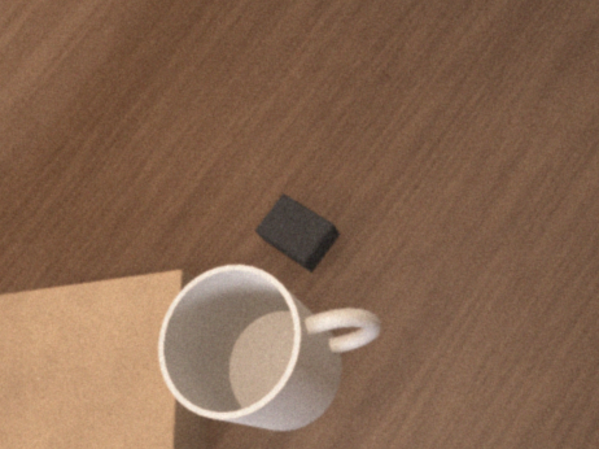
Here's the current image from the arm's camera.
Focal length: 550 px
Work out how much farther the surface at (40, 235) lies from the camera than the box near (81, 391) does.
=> 13.0 centimeters.
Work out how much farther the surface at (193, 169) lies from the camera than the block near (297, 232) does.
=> 7.9 centimeters.
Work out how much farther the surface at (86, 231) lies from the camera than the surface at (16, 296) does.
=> 6.8 centimeters.
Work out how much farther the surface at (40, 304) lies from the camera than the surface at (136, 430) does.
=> 6.1 centimeters.
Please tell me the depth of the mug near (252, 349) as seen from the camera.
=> 39.6 centimeters.
